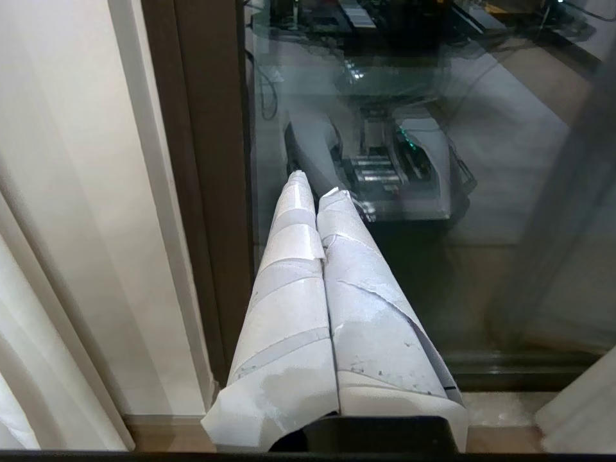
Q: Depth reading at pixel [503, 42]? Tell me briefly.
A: Around 510 mm.
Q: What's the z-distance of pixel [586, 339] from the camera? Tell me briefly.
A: The camera is 996 mm from pixel [586, 339].
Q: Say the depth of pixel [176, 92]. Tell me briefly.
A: It's about 483 mm away.
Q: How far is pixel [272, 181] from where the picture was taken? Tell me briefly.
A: Roughly 618 mm.
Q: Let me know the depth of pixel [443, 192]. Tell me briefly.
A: Close to 667 mm.
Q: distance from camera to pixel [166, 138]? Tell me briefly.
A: Close to 526 mm.
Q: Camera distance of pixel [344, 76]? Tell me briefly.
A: I'd say 525 mm.
